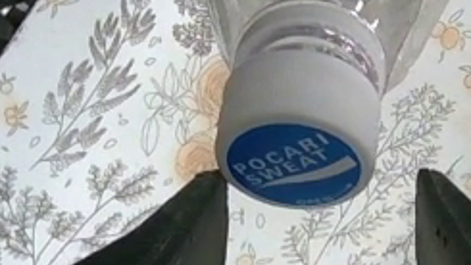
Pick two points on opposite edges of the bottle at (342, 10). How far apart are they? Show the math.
Physical span ~ 4.9 cm
Edges: (211, 2), (416, 16)
Apparent span = sqrt((416 - 211)**2 + (16 - 2)**2) = 205 px
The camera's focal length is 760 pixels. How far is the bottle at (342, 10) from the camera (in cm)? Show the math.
Depth = focal length * physical span / apparent span = 760 * 4.9 / 205 = 18.2 cm
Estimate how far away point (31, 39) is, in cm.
37.1
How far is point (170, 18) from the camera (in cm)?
38.9
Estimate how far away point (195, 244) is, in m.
0.110
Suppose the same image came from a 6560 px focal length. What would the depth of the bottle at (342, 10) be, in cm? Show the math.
Depth = focal length * physical span / apparent span = 6560 * 4.9 / 205 = 156.8 cm
